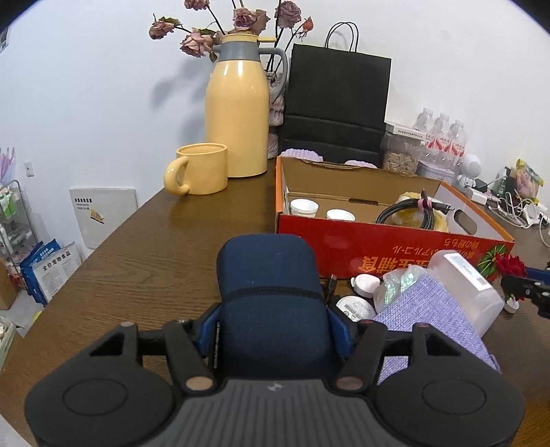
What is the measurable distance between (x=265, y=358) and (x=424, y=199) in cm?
30.9

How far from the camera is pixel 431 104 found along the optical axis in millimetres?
585

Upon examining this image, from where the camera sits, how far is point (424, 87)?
1.838 ft

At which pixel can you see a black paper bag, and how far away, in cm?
[336, 99], 54.8 cm

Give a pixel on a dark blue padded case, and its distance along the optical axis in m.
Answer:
[270,286], 0.136 m

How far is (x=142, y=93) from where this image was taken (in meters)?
0.660

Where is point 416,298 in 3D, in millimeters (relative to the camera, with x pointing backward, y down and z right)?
(-169, 38, 106)

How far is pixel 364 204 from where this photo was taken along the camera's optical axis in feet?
1.456

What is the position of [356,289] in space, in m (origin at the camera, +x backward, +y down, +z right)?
(-0.245, 0.041, 0.081)

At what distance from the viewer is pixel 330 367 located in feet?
0.362

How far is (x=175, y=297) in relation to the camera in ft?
0.757

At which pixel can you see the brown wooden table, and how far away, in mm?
(144, 248), 295 mm

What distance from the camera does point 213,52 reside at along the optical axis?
44.9 centimetres

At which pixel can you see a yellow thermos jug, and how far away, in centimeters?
[239,109], 44.0 centimeters

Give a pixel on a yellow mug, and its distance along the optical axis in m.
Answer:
(200, 168), 0.406 m

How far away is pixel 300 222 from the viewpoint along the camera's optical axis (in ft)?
0.740

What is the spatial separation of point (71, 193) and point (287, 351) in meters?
1.276

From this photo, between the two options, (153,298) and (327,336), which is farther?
(153,298)

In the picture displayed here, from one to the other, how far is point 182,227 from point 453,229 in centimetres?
44.5

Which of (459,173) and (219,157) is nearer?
(219,157)

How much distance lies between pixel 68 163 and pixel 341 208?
45.58 inches

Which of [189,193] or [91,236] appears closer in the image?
[189,193]

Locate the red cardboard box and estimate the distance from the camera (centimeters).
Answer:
[344, 240], 23.5 centimeters
